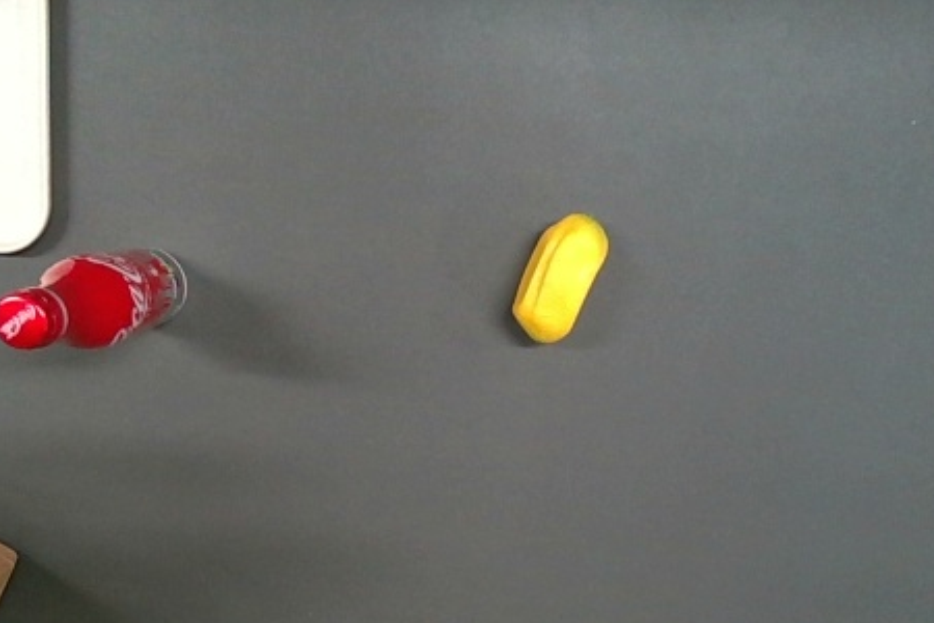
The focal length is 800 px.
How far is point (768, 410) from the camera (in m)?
0.55
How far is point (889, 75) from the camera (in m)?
0.50
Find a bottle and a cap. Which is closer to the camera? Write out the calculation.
Bottle: at (92, 300), depth ≈ 41.4 cm
Cap: at (32, 314), depth ≈ 36.8 cm
Depths: 36.8 < 41.4
Closer to the camera: cap
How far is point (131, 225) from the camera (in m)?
0.53
